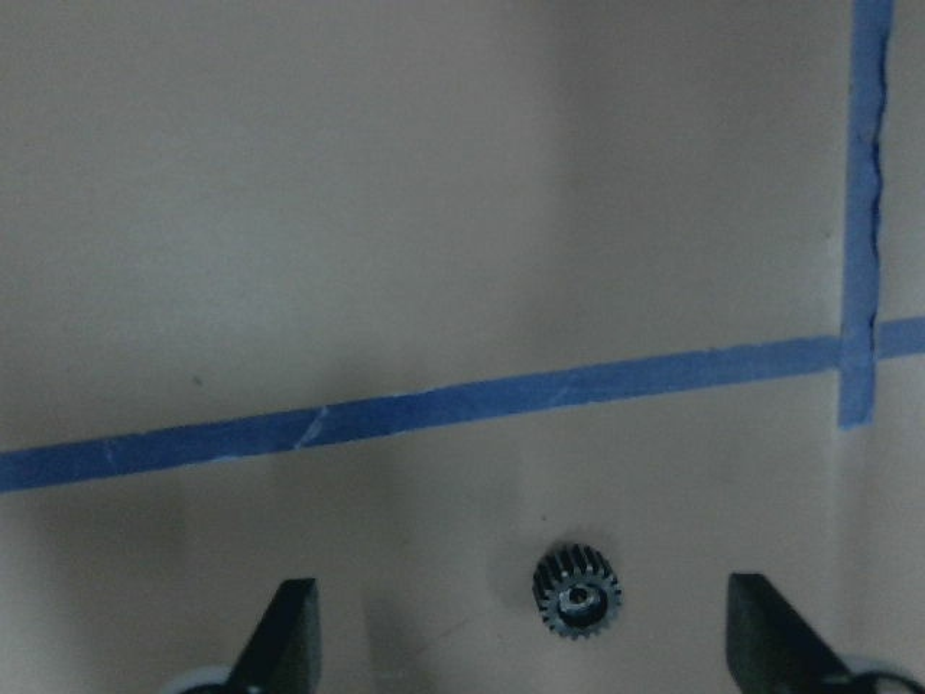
[request] Next target the bearing gear seen at (577, 592): what gripper-frame move gets the fingertips there?
[reply] right: 0.7 inches, then down: 0.4 inches, then forward: 0.7 inches
